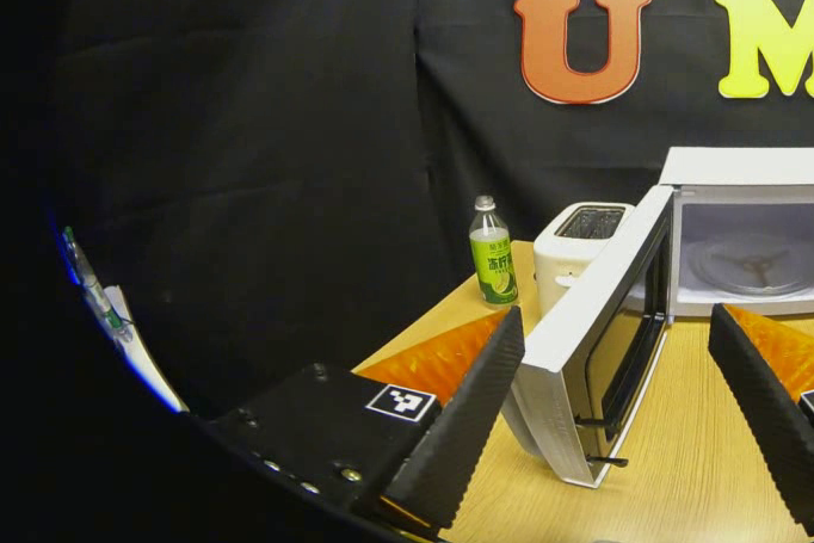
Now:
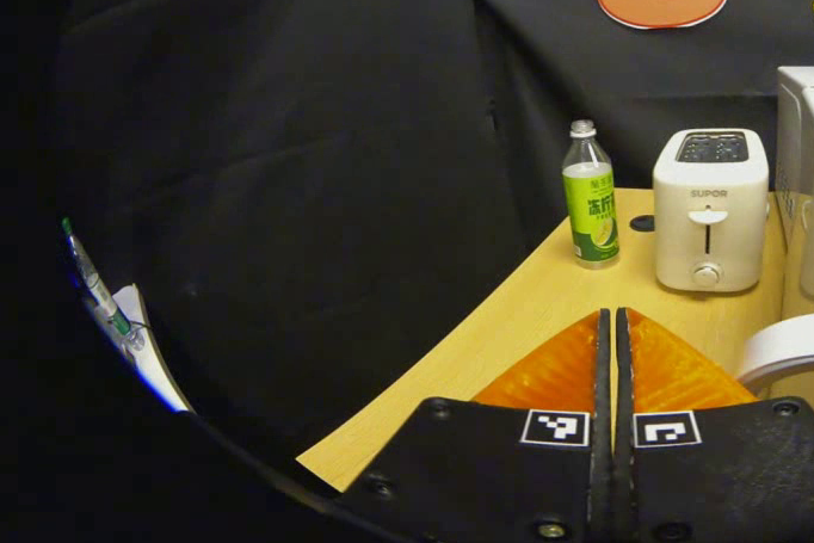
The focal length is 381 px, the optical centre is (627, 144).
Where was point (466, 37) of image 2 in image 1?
[406, 98]
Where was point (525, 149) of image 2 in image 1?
[456, 203]
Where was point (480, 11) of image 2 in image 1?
[421, 75]
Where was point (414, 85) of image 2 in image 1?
[360, 140]
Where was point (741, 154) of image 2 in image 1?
[612, 230]
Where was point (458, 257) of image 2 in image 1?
[394, 292]
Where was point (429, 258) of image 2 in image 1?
[368, 291]
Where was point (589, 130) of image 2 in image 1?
[489, 204]
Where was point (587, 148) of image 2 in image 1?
[488, 218]
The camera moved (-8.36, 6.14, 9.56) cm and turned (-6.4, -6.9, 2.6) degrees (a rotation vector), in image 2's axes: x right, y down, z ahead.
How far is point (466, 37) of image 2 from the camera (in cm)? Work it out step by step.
In image 1: (406, 98)
Lens distortion: too large to triangulate
Estimated depth ~ 67.8 cm
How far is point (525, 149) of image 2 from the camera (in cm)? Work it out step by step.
In image 1: (456, 203)
Lens distortion: too large to triangulate
Estimated depth ~ 78.2 cm
